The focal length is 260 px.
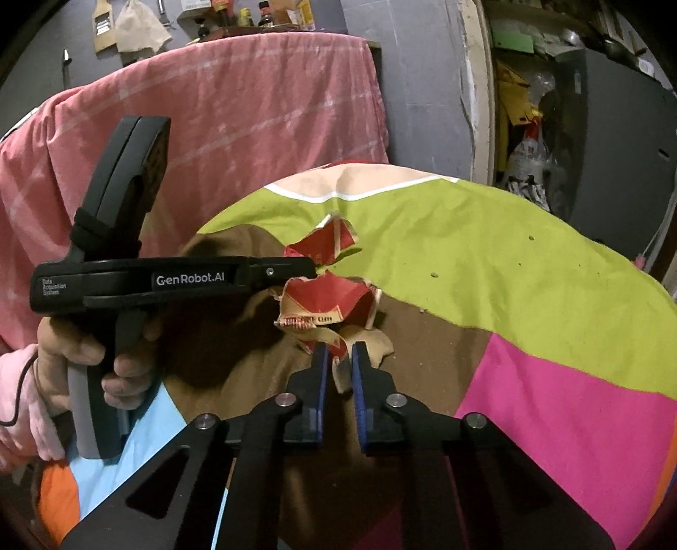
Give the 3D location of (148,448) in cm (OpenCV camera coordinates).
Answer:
(-10.9, 9.7, 9.8)

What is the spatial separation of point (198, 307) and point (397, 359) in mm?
144

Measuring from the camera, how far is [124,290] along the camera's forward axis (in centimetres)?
7.7

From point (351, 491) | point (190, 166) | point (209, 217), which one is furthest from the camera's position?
point (209, 217)

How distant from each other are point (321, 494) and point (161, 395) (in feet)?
0.360

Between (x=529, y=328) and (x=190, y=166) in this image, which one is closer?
(x=529, y=328)

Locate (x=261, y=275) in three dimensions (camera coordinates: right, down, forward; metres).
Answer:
(-0.038, -0.003, 0.130)

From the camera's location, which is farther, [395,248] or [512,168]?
[512,168]

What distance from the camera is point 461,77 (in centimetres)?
38.5

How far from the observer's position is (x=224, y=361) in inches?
5.57

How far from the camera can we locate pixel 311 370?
3.87 inches

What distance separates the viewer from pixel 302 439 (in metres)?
0.065

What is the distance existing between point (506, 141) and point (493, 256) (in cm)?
140.1

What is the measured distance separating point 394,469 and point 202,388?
0.366 feet

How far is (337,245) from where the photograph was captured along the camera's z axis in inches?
7.78

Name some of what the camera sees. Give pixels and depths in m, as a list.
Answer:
- pink cloth (237,127): 0.268 m

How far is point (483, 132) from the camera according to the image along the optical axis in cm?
45.2

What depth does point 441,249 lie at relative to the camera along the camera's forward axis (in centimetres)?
18.4
